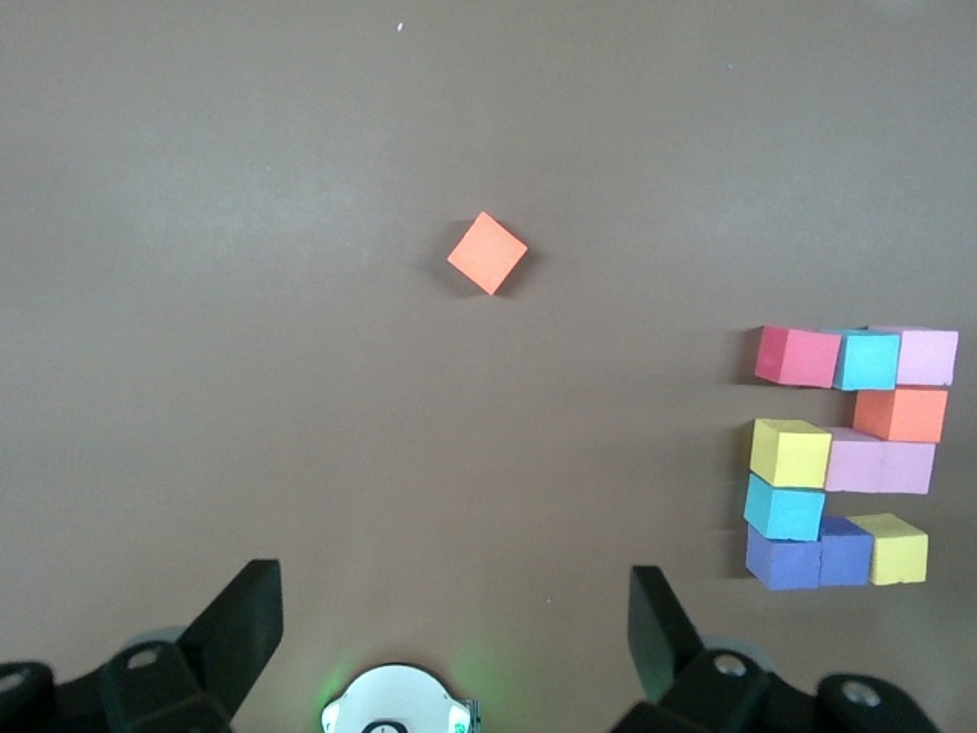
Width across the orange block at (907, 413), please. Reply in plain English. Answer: A grasp on the orange block at (907, 413) requires a jaw opening of about 5.8 cm.
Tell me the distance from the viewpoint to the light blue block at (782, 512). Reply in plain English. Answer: From where the picture was taken, the light blue block at (782, 512) is about 66.8 cm away.
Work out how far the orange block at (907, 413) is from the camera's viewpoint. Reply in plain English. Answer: Looking through the camera, the orange block at (907, 413) is about 64.7 cm away.
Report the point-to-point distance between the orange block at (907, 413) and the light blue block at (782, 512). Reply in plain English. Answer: The straight-line distance between the orange block at (907, 413) and the light blue block at (782, 512) is 17.3 cm.
